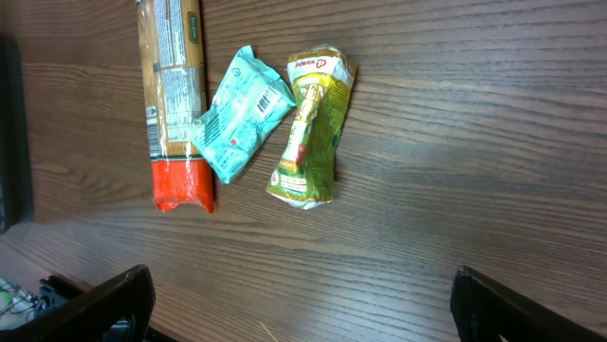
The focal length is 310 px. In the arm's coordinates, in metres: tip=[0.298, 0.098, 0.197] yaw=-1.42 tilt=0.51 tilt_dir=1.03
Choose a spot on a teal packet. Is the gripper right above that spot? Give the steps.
Teal packet: pixel (253, 100)
Where the gripper would land: (390, 184)
Error right in the image ~ -0.132 m
Error up in the image ~ 0.079 m
Image right, in the arm's axes = (cos(yaw), sin(yaw)) = (cos(-1.42), sin(-1.42)) = (0.150, -0.989)
Image up, in the arm's axes = (-sin(yaw), cos(yaw)) = (0.989, 0.150)
Move = error right * image right + error up * image up = -0.132 * (0.150, -0.989) + 0.079 * (0.989, 0.150) = (0.058, 0.142) m
Target = tip + move = (0.298, 0.098) + (0.058, 0.142) = (0.356, 0.240) m
Length of the move = sqrt(0.058**2 + 0.142**2) = 0.153 m
Lined up (within 0.02 m)? 0.153 >= 0.02, so no
